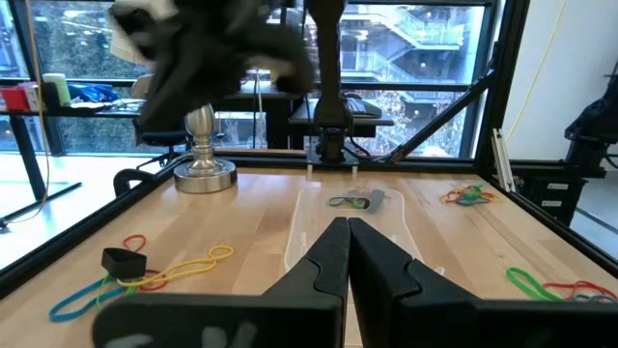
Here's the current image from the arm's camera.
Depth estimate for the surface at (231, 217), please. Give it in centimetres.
Around 52.1 centimeters
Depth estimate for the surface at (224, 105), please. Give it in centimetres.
Around 115.0 centimeters
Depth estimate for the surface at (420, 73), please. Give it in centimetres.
Around 290.8 centimeters
